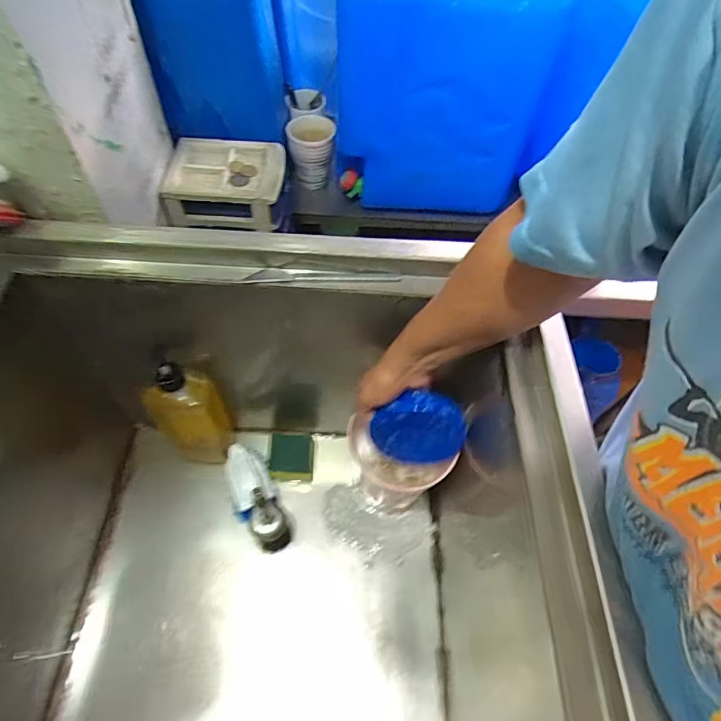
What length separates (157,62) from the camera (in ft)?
2.105

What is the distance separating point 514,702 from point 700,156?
72.6cm

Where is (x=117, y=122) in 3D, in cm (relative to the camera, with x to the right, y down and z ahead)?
(-28.5, -27.9, 54.6)

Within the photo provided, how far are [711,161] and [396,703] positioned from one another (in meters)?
0.715

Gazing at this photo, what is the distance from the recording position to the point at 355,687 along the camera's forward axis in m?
0.645

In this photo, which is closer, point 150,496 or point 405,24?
point 405,24

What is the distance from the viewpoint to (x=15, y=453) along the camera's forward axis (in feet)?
2.281

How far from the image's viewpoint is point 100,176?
49.8 centimetres

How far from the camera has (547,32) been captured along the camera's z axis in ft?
2.111

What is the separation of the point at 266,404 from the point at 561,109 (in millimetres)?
699

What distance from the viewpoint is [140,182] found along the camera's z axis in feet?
1.942

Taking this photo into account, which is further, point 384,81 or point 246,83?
point 246,83

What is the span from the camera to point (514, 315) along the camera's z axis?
16.22 inches

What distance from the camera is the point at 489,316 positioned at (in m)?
0.417

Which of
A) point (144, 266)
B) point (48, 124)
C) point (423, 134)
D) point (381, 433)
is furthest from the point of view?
point (423, 134)

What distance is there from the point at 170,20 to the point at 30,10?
0.265 m

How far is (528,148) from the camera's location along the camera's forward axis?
79.3 cm

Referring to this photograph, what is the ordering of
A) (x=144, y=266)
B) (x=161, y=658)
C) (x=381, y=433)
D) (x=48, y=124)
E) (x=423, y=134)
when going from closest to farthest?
(x=48, y=124), (x=144, y=266), (x=381, y=433), (x=161, y=658), (x=423, y=134)

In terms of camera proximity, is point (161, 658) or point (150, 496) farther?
point (150, 496)

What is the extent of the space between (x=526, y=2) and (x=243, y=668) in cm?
98.3

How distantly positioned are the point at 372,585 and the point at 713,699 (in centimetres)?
51.9

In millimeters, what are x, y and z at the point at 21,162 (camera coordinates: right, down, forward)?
(-331, -193, 454)

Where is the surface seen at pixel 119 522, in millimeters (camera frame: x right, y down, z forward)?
(-377, 253, 727)
